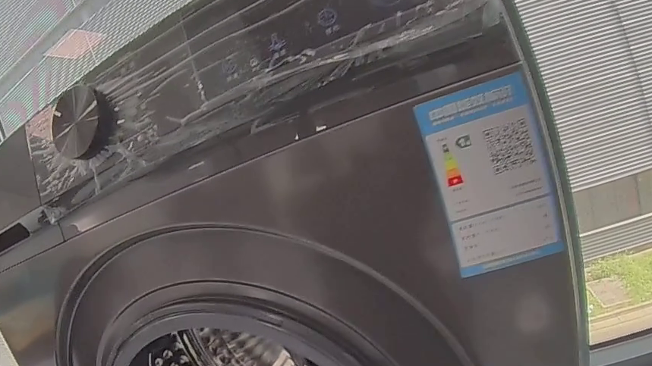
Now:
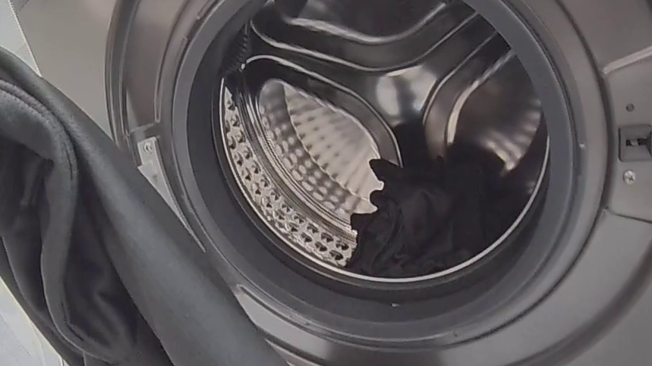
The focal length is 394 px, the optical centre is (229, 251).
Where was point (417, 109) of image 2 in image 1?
hidden
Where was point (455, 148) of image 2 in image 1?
hidden
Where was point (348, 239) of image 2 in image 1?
out of view
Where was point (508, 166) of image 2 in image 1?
hidden
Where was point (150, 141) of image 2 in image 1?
out of view
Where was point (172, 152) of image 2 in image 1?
out of view
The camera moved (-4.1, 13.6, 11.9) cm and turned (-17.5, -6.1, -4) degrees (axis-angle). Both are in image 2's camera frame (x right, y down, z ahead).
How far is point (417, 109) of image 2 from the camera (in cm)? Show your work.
Match in image 1: hidden, so can't triangulate
Depth: about 46.4 cm
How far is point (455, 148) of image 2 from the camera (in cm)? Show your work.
Match in image 1: hidden, so can't triangulate
Depth: about 46.9 cm
